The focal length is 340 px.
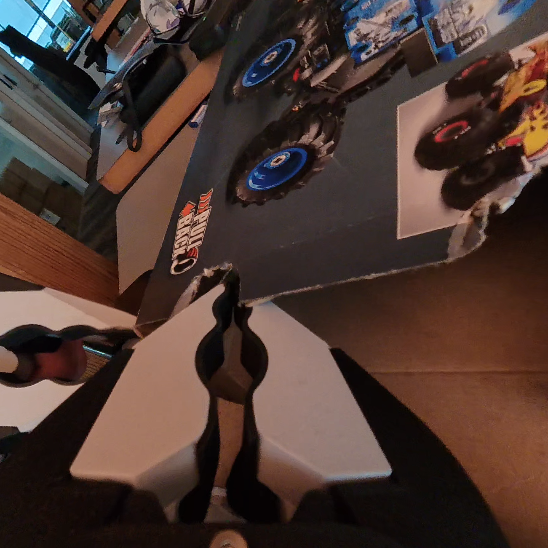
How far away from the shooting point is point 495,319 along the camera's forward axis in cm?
14.0

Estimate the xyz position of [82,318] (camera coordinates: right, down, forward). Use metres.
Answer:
(-0.095, 0.023, 0.154)

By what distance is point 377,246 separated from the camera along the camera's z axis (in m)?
0.097

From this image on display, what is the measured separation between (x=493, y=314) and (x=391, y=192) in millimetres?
74

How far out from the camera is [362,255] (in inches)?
3.83

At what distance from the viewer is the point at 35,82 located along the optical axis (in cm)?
470.0

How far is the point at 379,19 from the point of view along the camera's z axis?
0.157 meters

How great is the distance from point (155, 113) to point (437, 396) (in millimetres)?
470

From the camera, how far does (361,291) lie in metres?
0.179

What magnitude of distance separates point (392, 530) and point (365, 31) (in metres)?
0.174

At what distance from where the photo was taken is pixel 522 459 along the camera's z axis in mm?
112

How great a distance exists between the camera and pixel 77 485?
0.173ft

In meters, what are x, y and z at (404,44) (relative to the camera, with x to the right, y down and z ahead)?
(0.043, -0.078, 0.138)

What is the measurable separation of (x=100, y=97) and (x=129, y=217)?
15.6cm

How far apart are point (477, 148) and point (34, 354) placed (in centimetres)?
21.7

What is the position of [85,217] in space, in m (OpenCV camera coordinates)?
(-1.916, -0.538, 3.279)

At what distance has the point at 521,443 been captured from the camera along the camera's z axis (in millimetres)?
114
